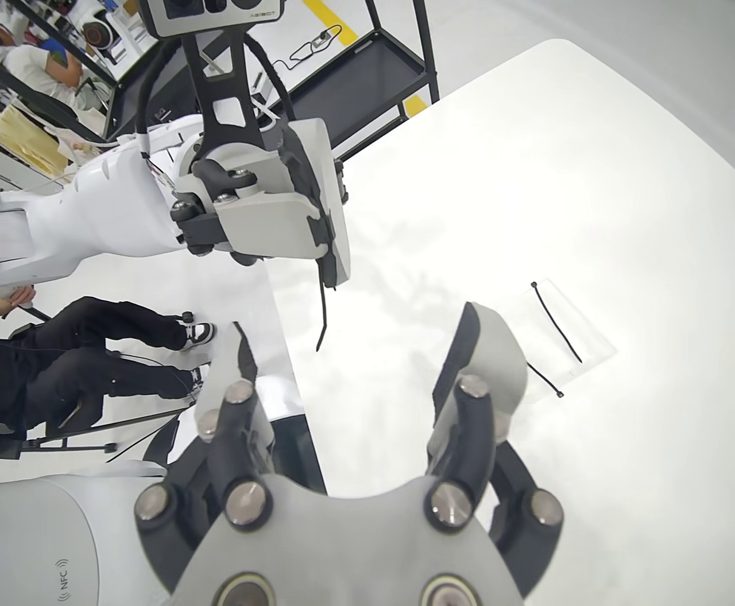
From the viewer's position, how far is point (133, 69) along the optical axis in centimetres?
70.2

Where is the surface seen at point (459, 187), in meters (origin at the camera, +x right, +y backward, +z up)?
(0.137, -0.385, 0.145)

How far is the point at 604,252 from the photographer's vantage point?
0.29 metres

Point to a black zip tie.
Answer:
(324, 316)

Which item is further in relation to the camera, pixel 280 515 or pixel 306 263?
pixel 306 263

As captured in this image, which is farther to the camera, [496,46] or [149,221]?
[496,46]

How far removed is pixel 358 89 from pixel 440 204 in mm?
624

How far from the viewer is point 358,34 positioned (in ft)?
4.75

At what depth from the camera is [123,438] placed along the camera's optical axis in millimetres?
1123

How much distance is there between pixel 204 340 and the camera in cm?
114.2

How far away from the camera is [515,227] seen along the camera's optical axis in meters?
0.34

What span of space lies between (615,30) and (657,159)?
138.8cm

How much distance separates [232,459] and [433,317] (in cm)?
30.5

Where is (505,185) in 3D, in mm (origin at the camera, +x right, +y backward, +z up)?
(190, -361, 140)

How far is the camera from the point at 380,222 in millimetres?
416

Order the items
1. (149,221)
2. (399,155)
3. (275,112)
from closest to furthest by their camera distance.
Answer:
(149,221)
(399,155)
(275,112)

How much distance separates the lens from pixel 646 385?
0.25 metres

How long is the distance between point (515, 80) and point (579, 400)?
458mm
